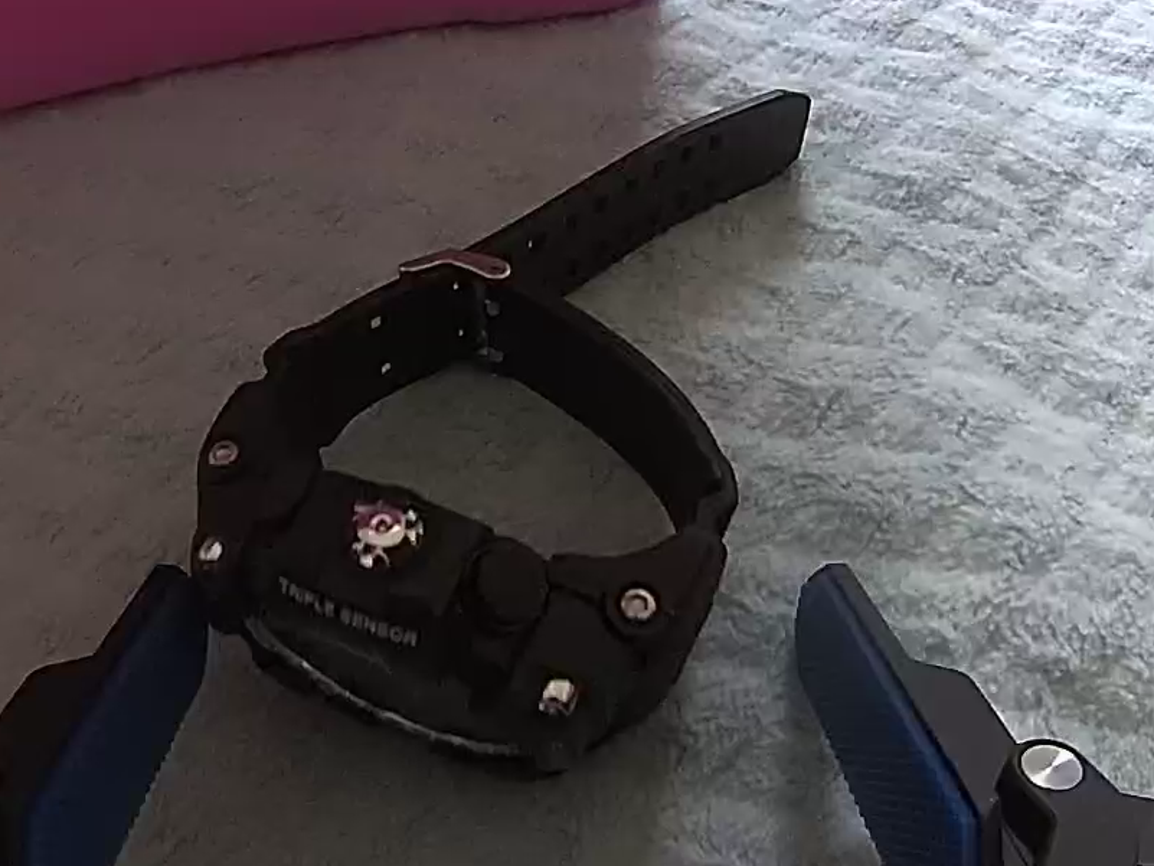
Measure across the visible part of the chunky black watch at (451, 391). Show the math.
Actual span ≈ 6.0 cm
Opposite edges: (265, 357), (713, 439)
Span in the image = √((713 - 265)² + (439 - 357)²) = 455 px
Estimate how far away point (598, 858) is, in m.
0.10
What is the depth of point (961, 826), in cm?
6.6
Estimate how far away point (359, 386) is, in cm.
13.5
